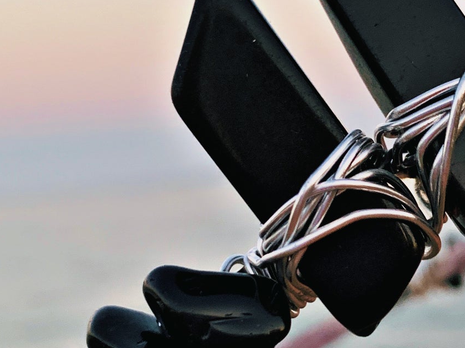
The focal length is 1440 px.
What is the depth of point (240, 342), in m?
0.144
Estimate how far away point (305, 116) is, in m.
0.149
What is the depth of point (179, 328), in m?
0.146
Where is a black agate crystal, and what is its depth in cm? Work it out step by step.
Location: (219, 310)
Edge pixels: (143, 289), (287, 330)
Size in the image = √((287 - 143)² + (330 - 289)²) = 150 px
True size ≈ 1.5 cm
Depth = focal length · true size / size in the image = 1440 · 1.5 / 150 = 14.4 cm
